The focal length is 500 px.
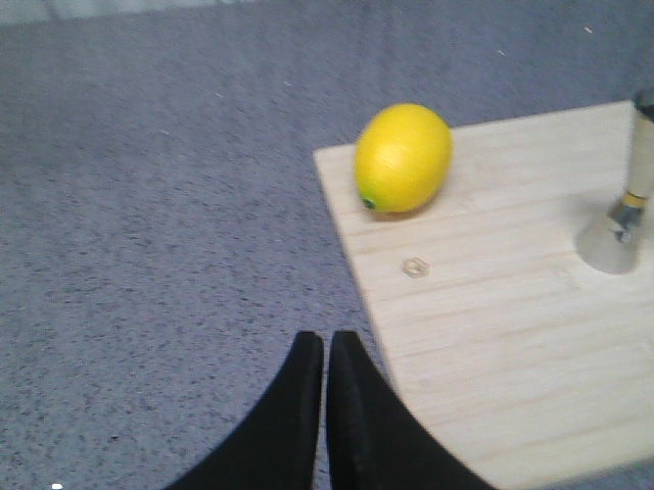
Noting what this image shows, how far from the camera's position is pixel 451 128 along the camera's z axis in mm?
483

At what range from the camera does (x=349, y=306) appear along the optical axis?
345 mm

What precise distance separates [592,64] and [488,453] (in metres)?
0.463

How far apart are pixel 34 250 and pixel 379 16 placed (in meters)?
0.473

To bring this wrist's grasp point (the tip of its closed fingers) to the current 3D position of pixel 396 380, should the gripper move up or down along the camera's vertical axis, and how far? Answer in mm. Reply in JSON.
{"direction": "down", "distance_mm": 57}

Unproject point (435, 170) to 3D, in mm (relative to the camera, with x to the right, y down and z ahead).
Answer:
(75, -37, 348)

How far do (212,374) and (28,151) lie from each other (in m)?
0.294

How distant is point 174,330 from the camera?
1.095 feet

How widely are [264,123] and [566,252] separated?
0.290 m

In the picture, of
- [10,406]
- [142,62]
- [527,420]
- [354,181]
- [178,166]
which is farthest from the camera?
[142,62]

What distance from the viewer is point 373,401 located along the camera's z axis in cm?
8.4

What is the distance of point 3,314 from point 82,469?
13.0cm

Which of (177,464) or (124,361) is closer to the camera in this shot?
(177,464)

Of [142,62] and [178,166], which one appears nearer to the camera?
[178,166]

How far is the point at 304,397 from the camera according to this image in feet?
0.276

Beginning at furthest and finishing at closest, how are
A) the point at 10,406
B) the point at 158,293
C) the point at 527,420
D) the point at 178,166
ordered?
the point at 178,166
the point at 158,293
the point at 10,406
the point at 527,420

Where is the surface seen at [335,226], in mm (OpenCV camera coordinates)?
(6, 1, 395)

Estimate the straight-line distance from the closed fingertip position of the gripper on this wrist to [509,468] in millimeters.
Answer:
195

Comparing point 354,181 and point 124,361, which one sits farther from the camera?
point 354,181

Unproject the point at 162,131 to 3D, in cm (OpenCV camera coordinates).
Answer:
(-15.6, -8.9, 48.0)

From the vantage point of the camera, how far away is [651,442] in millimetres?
269

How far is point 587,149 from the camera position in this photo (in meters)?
0.432

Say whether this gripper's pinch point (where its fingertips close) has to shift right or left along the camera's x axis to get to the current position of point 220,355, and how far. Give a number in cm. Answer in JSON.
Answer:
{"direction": "left", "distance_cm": 6.8}

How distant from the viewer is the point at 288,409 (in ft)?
0.263

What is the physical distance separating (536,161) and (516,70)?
6.89 inches

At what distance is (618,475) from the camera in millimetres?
264

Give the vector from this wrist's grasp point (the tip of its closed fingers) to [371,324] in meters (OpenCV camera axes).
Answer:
(0.028, 0.031, 0.206)
